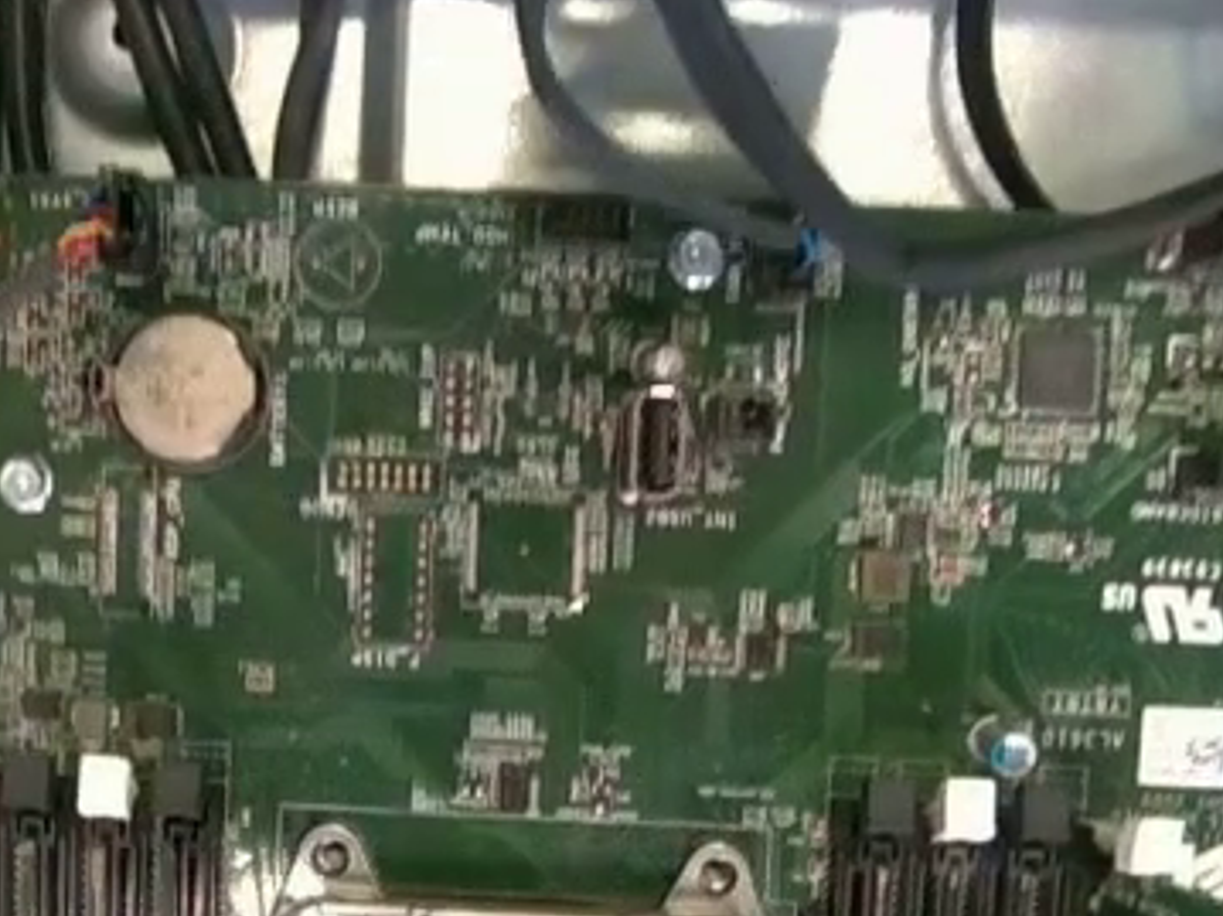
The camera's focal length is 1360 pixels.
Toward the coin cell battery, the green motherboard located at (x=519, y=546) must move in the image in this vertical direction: up.
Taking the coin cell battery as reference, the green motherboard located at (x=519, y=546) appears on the right side in the photo.
